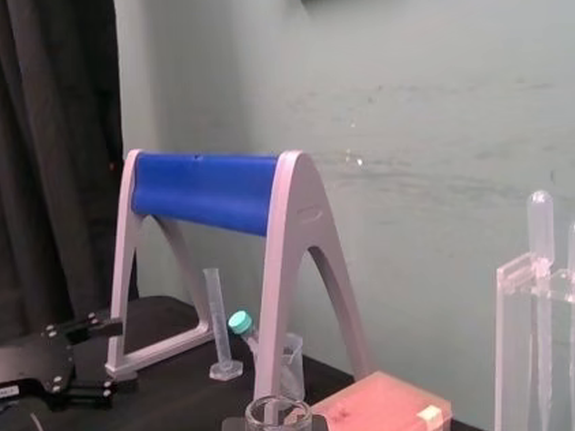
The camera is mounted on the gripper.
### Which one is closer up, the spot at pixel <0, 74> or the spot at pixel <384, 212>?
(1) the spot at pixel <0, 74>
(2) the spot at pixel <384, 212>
(2)

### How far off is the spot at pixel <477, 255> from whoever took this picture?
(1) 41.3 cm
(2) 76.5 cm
(2)

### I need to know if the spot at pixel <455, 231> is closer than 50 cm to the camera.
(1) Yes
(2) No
(2)

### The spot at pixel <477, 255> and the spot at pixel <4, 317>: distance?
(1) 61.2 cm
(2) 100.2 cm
(2)

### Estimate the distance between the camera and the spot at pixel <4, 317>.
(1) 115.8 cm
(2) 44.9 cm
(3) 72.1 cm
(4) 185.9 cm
(1)

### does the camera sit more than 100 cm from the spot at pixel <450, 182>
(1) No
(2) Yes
(1)

